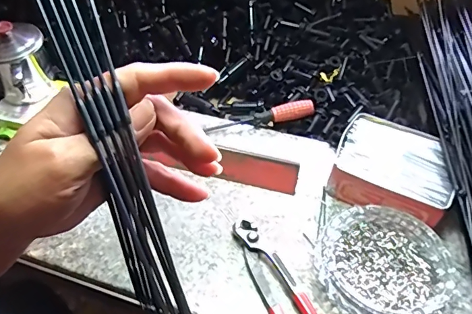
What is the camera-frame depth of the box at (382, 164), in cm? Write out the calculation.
Opposite edges: (334, 159), (454, 195)
True size across the line of sight ~ 14.3 cm
Size in the image = sqrt((454 - 334)**2 + (195 - 159)**2) = 125 px
Focal length ~ 430 px
Distance = focal length * true size / size in the image = 430 * 14.3 / 125 = 49.2 cm
